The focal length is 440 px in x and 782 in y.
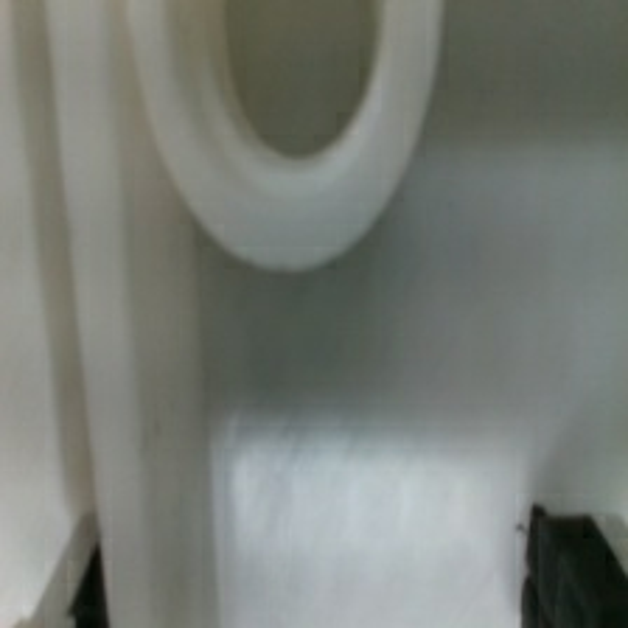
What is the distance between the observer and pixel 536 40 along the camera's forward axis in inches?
3.11

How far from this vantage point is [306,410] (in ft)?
0.31

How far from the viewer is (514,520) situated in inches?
3.70

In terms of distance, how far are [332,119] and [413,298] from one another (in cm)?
2.6

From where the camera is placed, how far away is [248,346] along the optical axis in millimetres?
94

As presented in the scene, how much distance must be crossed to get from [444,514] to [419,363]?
0.02 meters

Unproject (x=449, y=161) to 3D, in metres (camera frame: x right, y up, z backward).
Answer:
(0.025, 0.016, -0.084)

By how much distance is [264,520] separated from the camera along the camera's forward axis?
0.10 metres

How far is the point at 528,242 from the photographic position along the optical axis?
0.278 feet

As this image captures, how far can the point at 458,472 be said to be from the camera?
0.09m

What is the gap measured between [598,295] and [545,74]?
2.6 cm

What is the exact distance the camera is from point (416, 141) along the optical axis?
8.3 cm

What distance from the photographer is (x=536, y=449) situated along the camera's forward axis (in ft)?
0.30

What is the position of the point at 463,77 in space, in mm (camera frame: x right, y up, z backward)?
(27, 24, -81)

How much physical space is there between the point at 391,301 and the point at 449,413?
18mm

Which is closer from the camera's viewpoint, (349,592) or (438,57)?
(438,57)

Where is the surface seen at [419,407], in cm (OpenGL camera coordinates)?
(2.1, -1.2, -9.2)

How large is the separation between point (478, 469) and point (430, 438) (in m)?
0.01

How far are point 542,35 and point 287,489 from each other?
7.1 centimetres

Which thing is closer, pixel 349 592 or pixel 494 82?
pixel 494 82
